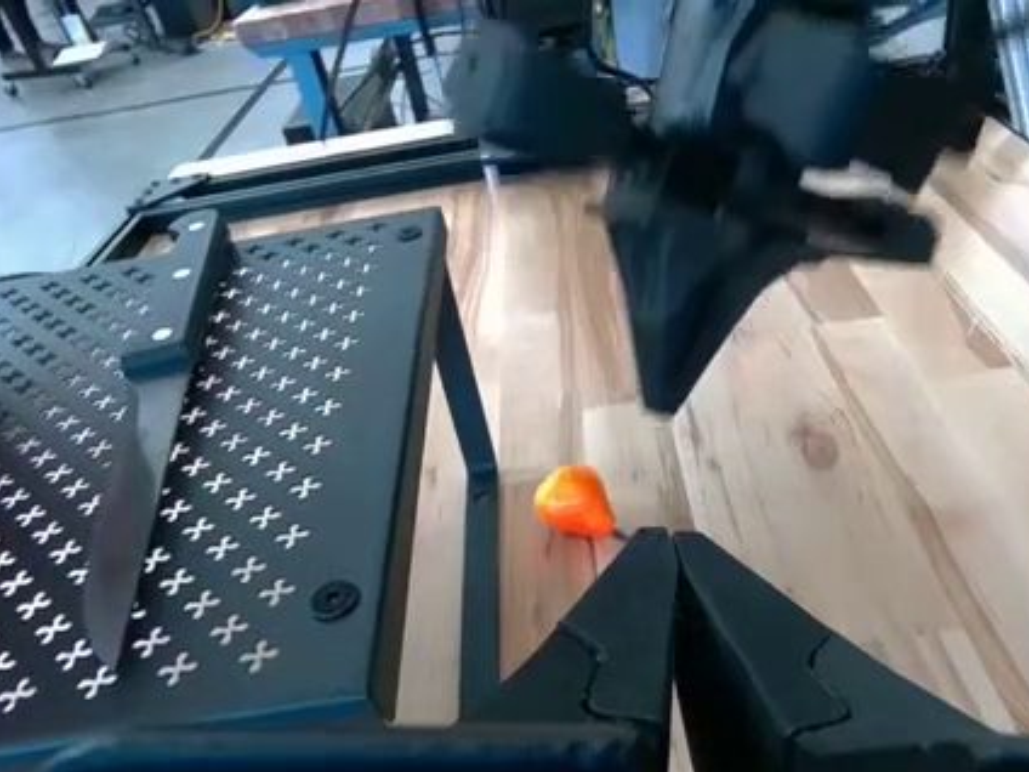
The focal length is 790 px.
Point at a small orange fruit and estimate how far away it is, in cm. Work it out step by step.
Location: (576, 503)
Edge pixels: (532, 502), (610, 502)
Apparent span = 610 - 532 = 78 px
Actual span ~ 3.3 cm
Distance = focal length * actual span / apparent span = 790 * 3.3 / 78 = 33.4 cm
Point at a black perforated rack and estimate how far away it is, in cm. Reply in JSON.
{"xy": [25, 515], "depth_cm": 18.1}
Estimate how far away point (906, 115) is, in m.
0.220
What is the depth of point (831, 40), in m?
0.219
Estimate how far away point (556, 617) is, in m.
0.314
